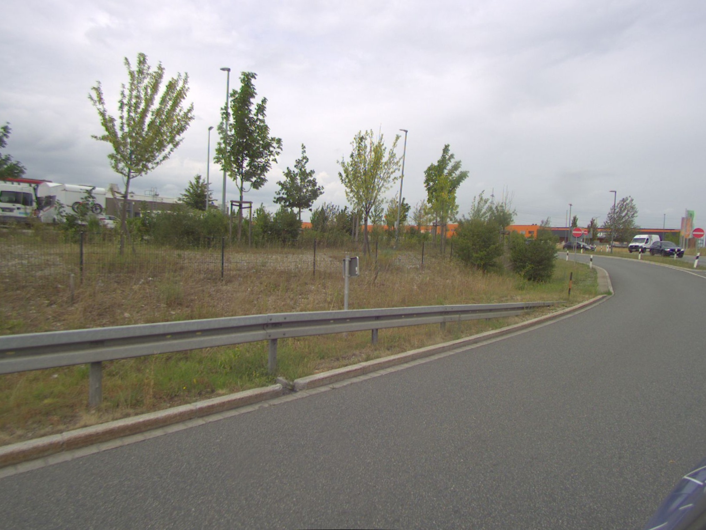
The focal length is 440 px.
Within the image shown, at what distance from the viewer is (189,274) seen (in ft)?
34.1

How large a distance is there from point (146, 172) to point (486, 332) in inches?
347

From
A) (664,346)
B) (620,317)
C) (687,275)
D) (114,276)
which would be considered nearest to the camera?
(664,346)

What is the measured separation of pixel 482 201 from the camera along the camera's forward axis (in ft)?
174

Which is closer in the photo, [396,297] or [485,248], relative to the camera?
[396,297]

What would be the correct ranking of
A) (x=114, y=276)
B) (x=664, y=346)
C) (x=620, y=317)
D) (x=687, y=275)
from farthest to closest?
(x=687, y=275) → (x=620, y=317) → (x=114, y=276) → (x=664, y=346)

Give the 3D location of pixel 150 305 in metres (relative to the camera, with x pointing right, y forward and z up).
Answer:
(-3.89, 8.35, -0.75)

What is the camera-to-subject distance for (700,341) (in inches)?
319

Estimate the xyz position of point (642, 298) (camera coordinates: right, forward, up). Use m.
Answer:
(10.35, 15.85, -1.16)

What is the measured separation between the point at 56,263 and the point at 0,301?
52.3 inches

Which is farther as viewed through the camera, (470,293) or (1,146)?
(1,146)

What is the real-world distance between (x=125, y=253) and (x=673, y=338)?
12088 mm

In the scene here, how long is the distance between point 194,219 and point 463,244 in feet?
39.1

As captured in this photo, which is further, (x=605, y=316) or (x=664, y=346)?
(x=605, y=316)

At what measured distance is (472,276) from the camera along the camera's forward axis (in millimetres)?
16886

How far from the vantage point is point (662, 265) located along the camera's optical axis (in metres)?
34.2

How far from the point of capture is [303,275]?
12127 mm

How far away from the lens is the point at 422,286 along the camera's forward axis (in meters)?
14.4

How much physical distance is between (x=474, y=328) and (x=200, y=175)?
32.7 meters

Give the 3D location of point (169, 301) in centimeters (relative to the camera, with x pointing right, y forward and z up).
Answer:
(-357, 848, -69)

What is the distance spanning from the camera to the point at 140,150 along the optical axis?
35.4ft

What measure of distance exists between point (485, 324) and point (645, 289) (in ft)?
46.8

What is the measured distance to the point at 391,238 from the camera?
2871 cm
